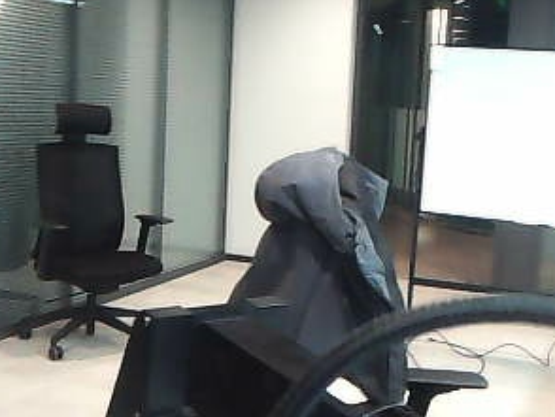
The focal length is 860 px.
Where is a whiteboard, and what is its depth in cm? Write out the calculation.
Position in the image: (540, 138)
Endpoints: (542, 224), (554, 51)
Apparent span = √((554 - 542)² + (224 - 51)²) = 173 px
Physical span ≈ 59.8 cm
Distance = focal length × physical span / apparent span = 860 × 59.8 / 173 = 297.3 cm
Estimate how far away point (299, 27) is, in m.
4.892
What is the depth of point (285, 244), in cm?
150.6
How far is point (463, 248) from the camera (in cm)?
454.8
